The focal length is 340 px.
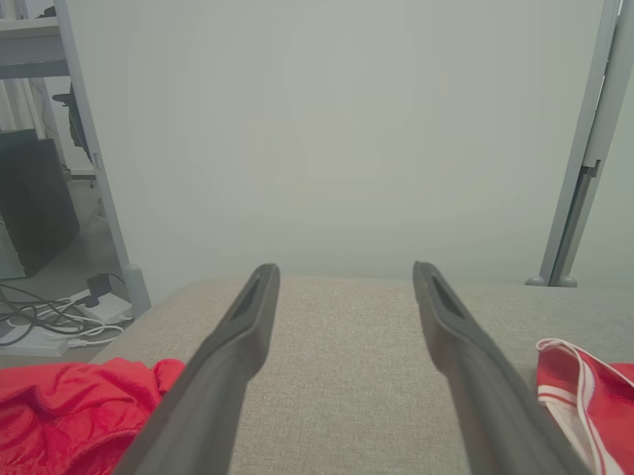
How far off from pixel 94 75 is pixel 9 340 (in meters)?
0.78

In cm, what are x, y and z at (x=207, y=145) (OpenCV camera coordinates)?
(-21.9, -18.6, 71.1)

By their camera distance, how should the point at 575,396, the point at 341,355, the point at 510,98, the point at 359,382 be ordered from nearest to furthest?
the point at 575,396
the point at 359,382
the point at 341,355
the point at 510,98

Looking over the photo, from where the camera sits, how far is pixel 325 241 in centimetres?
75.4

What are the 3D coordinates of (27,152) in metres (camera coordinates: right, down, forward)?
(-1.169, -0.346, 1.445)

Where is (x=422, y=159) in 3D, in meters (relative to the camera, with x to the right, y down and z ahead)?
(0.211, -0.155, 0.657)

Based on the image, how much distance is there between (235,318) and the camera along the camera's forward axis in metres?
0.08

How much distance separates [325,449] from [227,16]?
683 millimetres

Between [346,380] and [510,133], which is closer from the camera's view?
[346,380]

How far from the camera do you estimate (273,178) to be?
2.355ft

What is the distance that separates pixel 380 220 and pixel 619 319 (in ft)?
1.46

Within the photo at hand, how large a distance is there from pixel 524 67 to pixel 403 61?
0.711ft

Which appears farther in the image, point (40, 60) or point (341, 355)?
point (40, 60)

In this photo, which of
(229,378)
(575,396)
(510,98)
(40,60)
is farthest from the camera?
(40,60)

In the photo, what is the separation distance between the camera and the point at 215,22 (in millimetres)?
623

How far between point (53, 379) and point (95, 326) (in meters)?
0.93

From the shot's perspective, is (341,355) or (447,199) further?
(447,199)

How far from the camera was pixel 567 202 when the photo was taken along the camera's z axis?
2.107 ft

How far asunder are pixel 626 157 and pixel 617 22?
0.24 meters

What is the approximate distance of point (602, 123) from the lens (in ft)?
1.91

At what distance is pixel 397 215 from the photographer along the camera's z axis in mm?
707

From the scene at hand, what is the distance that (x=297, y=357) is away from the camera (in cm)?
32.5

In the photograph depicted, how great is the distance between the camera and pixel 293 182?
28.14 inches
